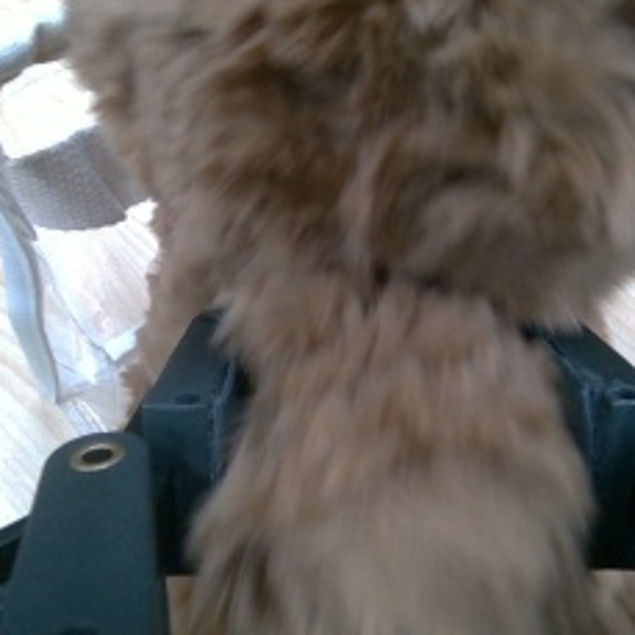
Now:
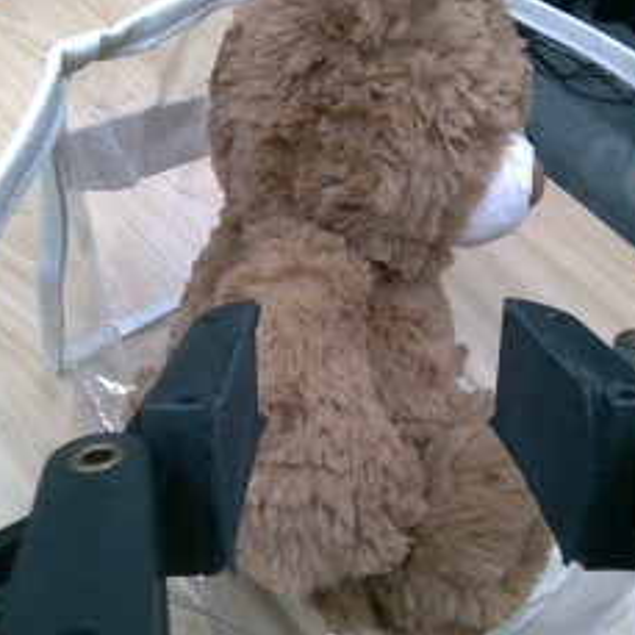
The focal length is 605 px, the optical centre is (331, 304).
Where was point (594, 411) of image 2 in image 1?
on the gripper
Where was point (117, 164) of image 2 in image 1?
[93, 196]
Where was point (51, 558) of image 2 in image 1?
on the gripper
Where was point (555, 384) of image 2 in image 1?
on the gripper
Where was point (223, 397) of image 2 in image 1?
on the gripper
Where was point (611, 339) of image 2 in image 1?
out of view
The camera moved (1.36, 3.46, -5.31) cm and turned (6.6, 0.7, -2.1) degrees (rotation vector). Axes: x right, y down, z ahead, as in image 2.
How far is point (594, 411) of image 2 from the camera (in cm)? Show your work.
Match in image 1: it moves with the camera, so can't triangulate
Depth by eye ~ 7.4 cm
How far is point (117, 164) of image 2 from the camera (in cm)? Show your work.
Match in image 1: (93, 196)
Lens distortion: small
Corrected for the turn = (93, 196) rotated by (-6.6, -0.7, 2.1) degrees = (91, 258)
Parallax in y = 258 - 164 = 94 px
Pixels from centre = 258 - 304 = -46 px
Depth = (focal length * move down - pixels from centre * move ahead) / parallax = (605 * 3.46 - (-46) * (-5.31)) / 94 = (2093.3 - 244.26) / 94 = 1849.04 / 94 = 19.7 cm
